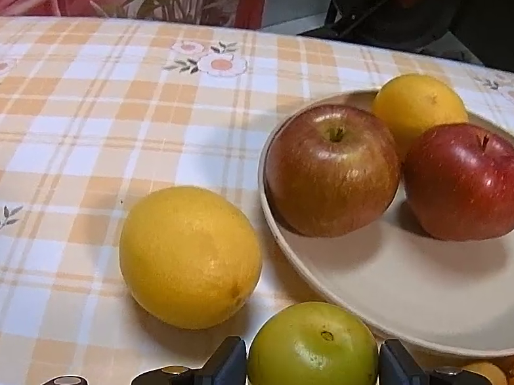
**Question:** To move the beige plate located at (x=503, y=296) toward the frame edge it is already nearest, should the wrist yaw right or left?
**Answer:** left

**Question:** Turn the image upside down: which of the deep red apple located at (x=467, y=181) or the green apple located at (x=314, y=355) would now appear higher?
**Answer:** the green apple

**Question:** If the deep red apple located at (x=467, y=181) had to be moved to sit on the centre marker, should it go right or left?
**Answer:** left

